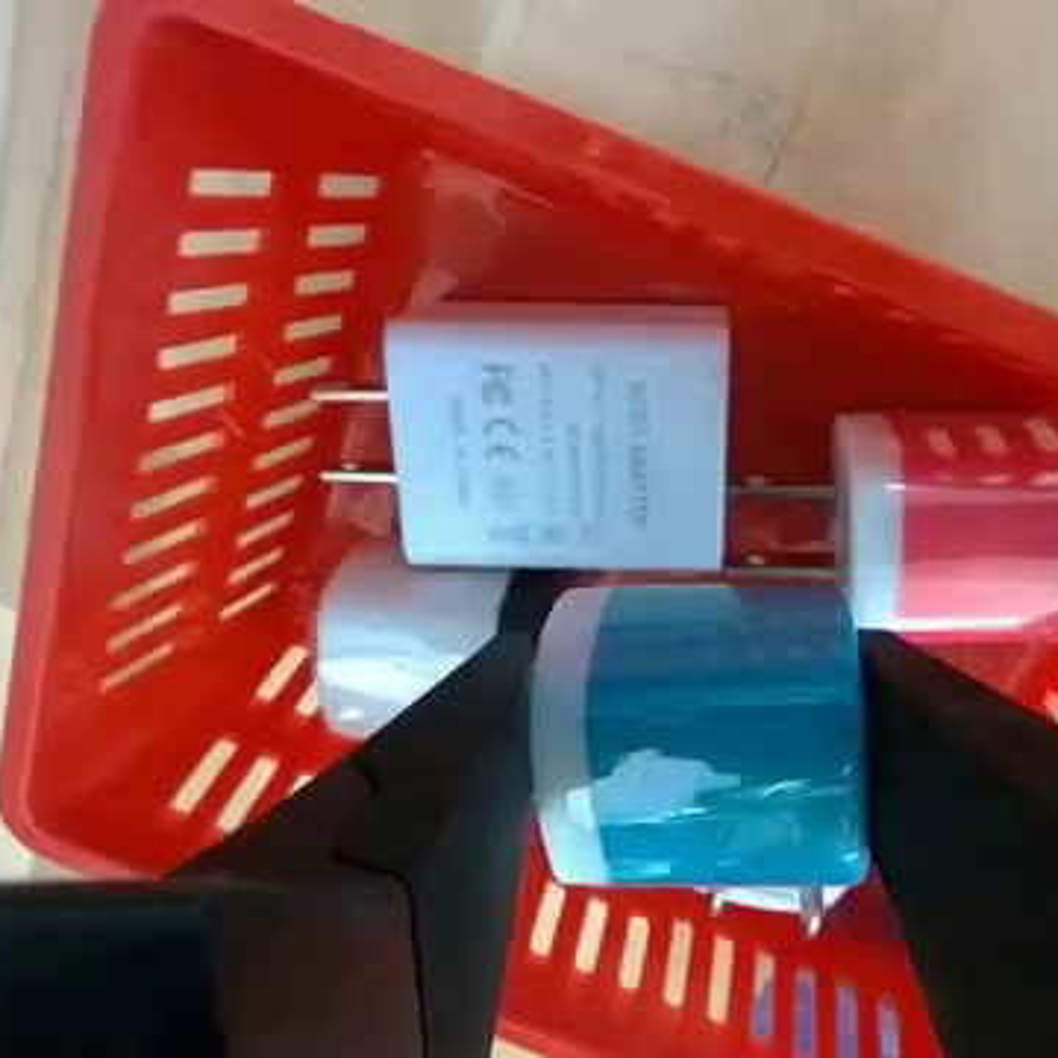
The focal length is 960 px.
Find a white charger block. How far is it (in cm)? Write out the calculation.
Pixel: (562, 436)
Edge pixels: (390, 433), (728, 439)
Size in the image = √((728 − 390)² + (439 − 433)²) = 338 px
Actual size ≈ 4.8 cm
Distance from the camera = focal length × actual size / size in the image = 960 × 4.8 / 338 = 13.6 cm
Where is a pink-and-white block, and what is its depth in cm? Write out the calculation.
Pixel: (971, 521)
Edge pixels: (978, 415), (983, 641)
Size in the image = √((983 − 978)² + (641 − 415)²) = 226 px
Actual size ≈ 3.1 cm
Distance from the camera = focal length × actual size / size in the image = 960 × 3.1 / 226 = 13.2 cm
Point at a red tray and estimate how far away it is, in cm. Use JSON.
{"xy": [183, 633], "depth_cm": 14.8}
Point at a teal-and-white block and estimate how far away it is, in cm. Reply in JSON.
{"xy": [697, 736], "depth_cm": 10.1}
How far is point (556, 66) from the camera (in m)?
0.141
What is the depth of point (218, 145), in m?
0.106
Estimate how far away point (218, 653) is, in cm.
16.0
